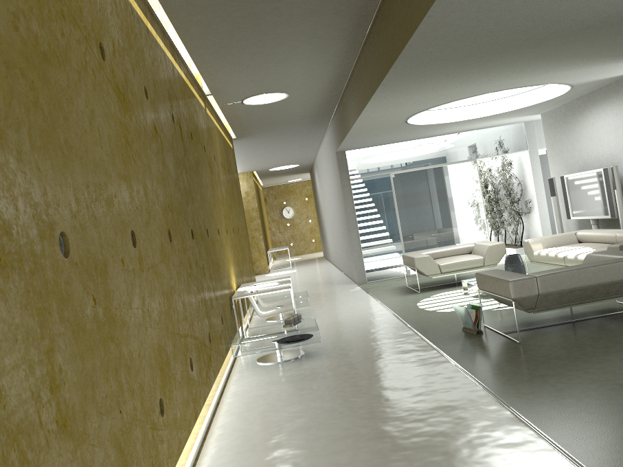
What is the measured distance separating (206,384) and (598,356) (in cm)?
302

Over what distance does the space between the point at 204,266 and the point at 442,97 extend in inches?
161

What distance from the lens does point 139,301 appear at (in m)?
3.12

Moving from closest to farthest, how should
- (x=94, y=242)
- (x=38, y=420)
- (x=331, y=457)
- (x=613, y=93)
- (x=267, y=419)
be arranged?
(x=38, y=420)
(x=94, y=242)
(x=331, y=457)
(x=267, y=419)
(x=613, y=93)

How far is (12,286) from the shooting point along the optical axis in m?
1.75

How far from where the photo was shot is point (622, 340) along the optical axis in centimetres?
506

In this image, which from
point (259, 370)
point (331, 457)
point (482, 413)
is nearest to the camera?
point (331, 457)

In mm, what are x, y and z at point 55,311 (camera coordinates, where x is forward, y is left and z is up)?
(2028, 853, -259)

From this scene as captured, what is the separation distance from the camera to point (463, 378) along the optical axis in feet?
15.5

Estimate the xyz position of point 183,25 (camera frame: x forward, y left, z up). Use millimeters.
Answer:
(5397, 1145, 1852)

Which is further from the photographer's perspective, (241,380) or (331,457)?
(241,380)

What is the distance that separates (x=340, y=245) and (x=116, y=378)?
1252cm

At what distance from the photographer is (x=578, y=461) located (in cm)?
303

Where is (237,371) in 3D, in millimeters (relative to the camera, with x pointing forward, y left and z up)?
(6246, 758, -1414)

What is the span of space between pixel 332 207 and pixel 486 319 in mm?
8982

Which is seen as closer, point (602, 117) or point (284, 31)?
point (284, 31)

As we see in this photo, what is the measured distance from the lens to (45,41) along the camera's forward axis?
235 cm

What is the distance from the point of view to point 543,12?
4.71 meters

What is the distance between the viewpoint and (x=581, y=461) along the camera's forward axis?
9.93 feet

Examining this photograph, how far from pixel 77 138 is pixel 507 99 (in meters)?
9.03

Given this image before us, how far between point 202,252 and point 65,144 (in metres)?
3.26

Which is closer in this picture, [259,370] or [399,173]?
[259,370]

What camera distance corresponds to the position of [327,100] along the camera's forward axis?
32.5 ft
